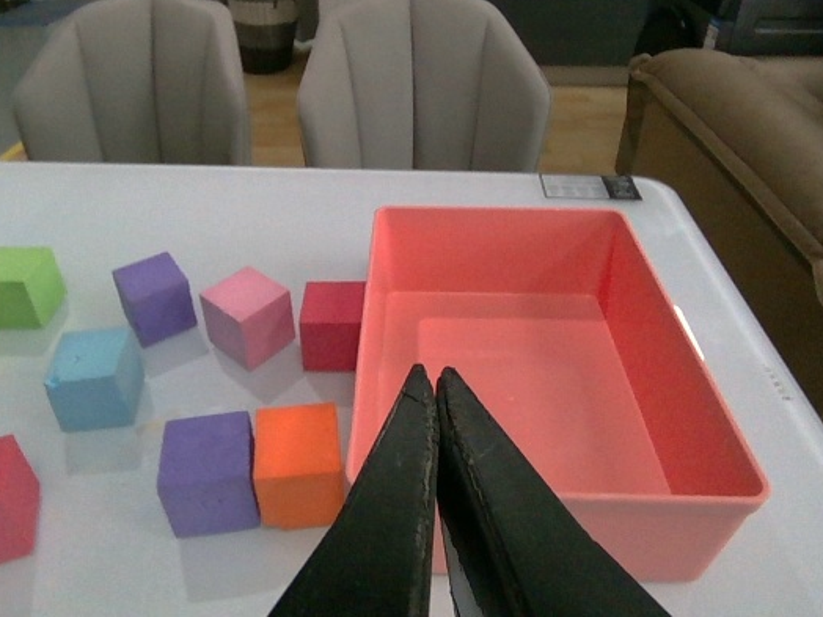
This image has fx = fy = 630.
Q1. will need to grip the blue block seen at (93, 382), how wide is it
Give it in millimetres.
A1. 80 mm.

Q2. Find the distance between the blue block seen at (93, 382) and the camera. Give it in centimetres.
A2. 49.4 cm.

